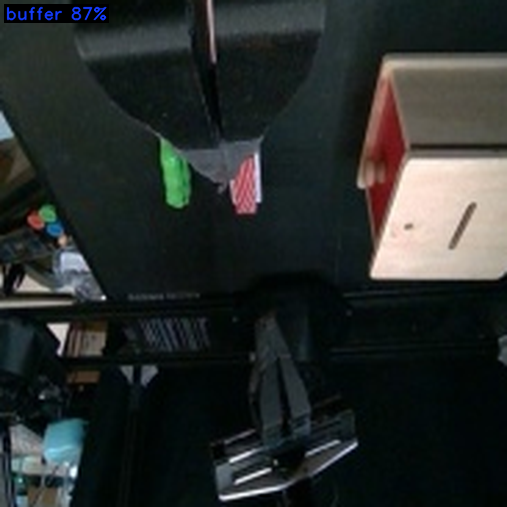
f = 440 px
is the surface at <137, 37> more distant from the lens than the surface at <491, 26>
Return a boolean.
False
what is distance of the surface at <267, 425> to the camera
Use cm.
Close to 41.5 cm.
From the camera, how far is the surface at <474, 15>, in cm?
Maybe 39.1 cm.
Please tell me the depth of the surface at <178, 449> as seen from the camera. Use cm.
Estimated at 84.0 cm.
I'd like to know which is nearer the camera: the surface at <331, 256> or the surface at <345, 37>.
The surface at <345, 37>, I think.
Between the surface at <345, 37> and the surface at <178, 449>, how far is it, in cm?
Roughly 65.7 cm in a straight line.
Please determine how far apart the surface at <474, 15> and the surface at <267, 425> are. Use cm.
I'd say 33.9 cm.
